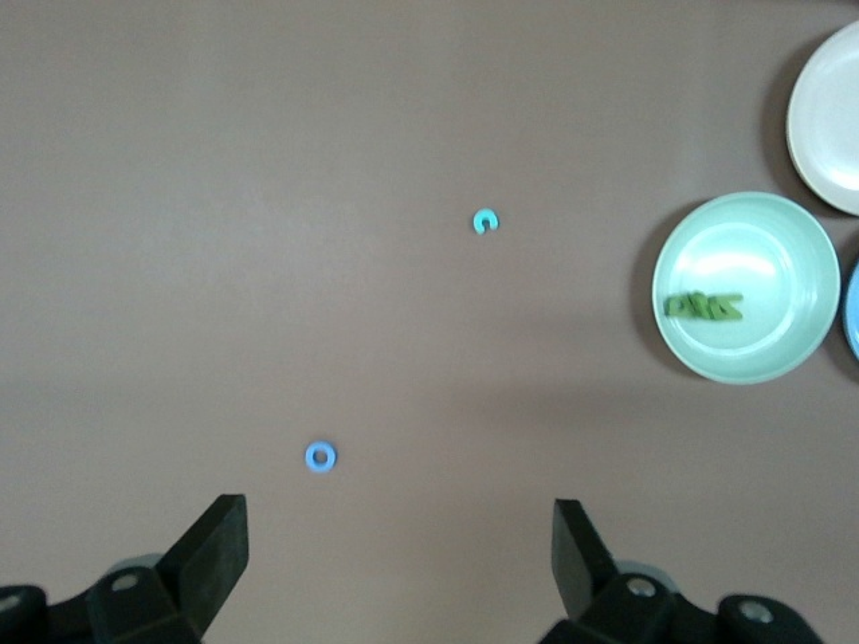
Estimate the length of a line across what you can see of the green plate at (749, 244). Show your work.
Physical size ≈ 20.0 cm
Opposite edges: (746, 192), (746, 383)
Size in pixels = 383 - 192 = 191 px
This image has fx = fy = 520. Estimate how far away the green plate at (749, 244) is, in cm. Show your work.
Distance from the camera = focal length · physical size / size in pixels = 520 · 20.0 / 191 = 54.5 cm
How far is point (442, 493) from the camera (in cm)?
58.2
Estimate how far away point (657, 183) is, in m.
0.553
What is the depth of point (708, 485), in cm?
58.6
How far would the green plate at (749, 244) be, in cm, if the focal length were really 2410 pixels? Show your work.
Distance from the camera = focal length · physical size / size in pixels = 2410 · 20.0 / 191 = 252.4 cm
